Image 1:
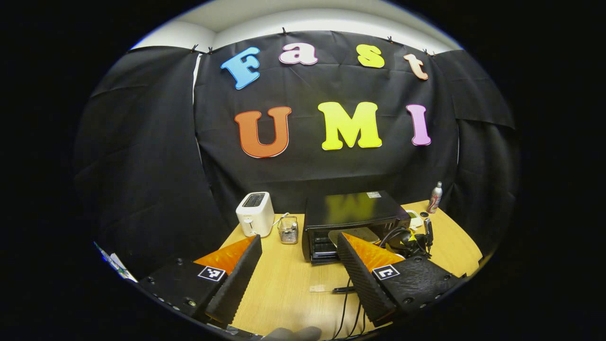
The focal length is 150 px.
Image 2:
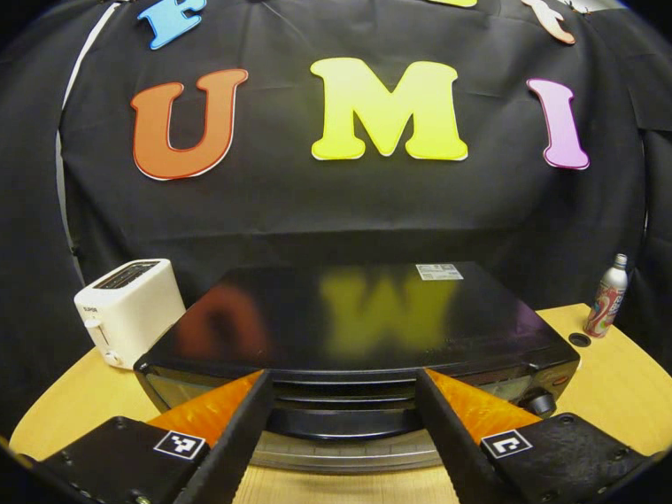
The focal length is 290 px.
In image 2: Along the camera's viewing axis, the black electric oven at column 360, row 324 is 19.2 centimetres out.
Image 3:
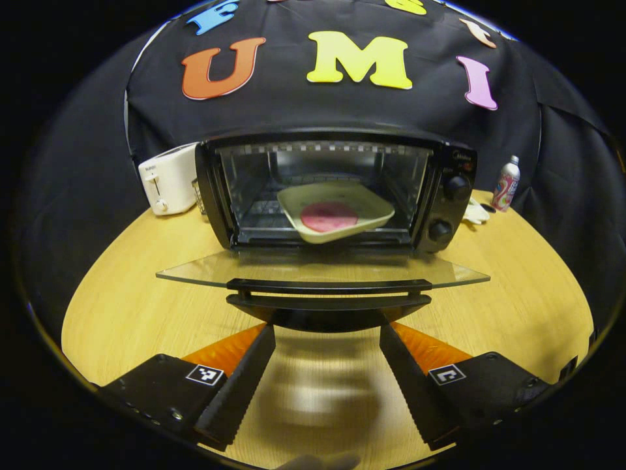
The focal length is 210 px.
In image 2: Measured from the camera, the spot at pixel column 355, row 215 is 55.1 centimetres away.
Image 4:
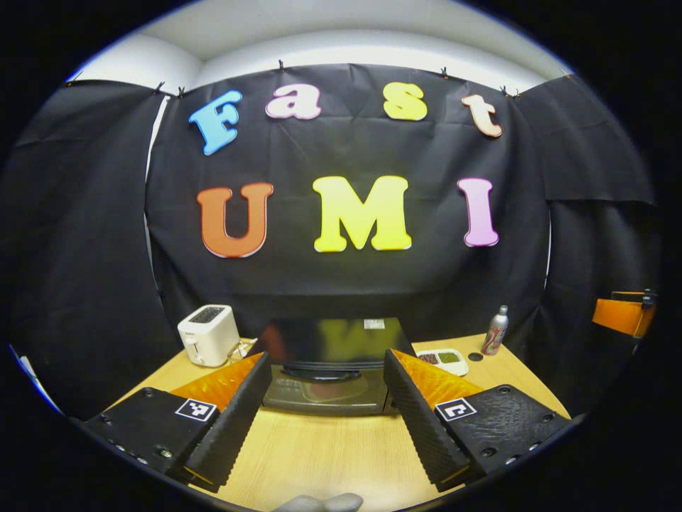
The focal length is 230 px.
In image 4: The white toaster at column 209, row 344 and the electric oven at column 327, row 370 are 37.8 centimetres apart.
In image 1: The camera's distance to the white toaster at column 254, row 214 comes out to 52.5 centimetres.
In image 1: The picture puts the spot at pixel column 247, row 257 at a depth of 9.8 centimetres.
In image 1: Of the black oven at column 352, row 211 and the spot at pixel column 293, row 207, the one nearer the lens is the black oven at column 352, row 211.
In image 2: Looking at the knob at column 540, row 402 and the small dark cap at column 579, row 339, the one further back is the small dark cap.
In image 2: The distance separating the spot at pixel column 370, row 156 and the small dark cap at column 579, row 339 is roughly 56.6 centimetres.
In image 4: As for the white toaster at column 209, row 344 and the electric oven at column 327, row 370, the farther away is the white toaster.
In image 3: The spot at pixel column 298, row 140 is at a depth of 18.5 centimetres.
